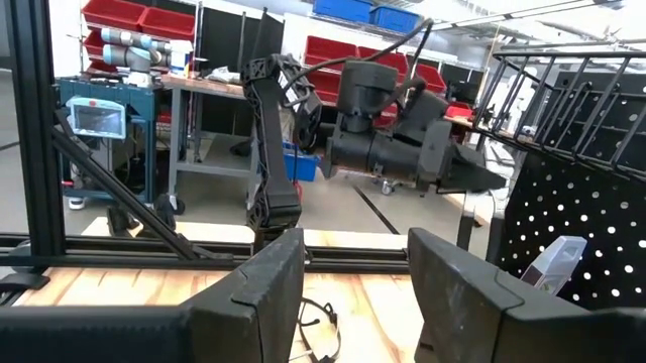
Which is the more distant of the point at (259, 54) and the point at (203, 163)? Answer in a sentence.
The point at (259, 54) is the farther one.
Give me the range from the camera to the point at (18, 223). Answer in a sentence.
I'd say 1.83 m.
Estimate the camera's range to the point at (584, 135). Tell me briefly.
Close to 0.31 m.
The point at (393, 293) is how far from the camera? Tell me briefly.
0.63 m or so.
What's nearer the camera in this picture, the point at (380, 98) or the point at (324, 83)? Answer in a sentence.
The nearer one is the point at (380, 98).
How long would a straight line from the point at (18, 223) to the point at (203, 163) be? Tell me briefly.
Around 1.10 m.
